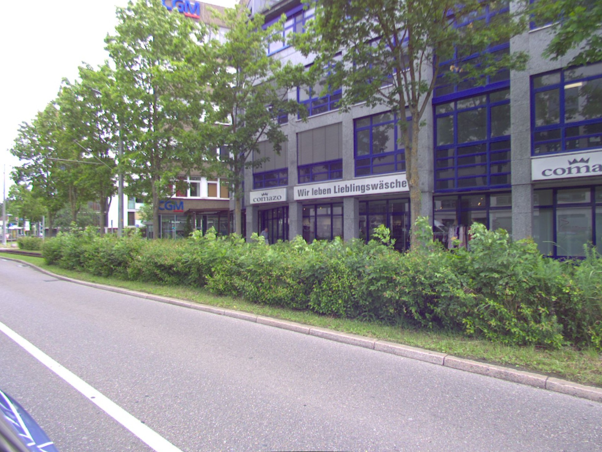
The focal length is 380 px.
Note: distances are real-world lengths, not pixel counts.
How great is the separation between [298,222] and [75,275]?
10512 mm

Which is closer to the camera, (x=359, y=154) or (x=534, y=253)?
(x=534, y=253)

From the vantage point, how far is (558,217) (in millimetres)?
14473

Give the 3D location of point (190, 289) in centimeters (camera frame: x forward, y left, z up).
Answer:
(939, 272, -153)

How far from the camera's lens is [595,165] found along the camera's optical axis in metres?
11.4

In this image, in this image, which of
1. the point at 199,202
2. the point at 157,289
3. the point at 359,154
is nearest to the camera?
the point at 157,289

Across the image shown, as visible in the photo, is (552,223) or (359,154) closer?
(552,223)

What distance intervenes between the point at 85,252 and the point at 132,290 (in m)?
5.51

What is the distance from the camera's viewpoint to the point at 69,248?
1476cm

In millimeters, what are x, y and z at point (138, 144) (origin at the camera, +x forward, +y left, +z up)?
(25844, 11017, 5377)

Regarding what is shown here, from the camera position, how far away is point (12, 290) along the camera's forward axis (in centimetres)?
1130

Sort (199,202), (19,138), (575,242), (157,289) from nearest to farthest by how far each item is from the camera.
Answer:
(157,289) < (575,242) < (199,202) < (19,138)

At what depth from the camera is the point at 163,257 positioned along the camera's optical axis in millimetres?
10190

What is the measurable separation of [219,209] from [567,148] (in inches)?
1058

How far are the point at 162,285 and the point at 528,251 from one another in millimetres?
8621

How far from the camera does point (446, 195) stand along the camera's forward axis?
17.5m

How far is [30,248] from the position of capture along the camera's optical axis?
38300 millimetres

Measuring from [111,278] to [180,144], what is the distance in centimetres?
1062

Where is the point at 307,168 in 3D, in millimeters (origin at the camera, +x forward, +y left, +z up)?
(20036, -341, 2999)

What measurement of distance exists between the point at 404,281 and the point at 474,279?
894 millimetres

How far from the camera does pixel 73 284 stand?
1267 centimetres

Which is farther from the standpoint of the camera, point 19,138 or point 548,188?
point 19,138

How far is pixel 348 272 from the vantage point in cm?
609
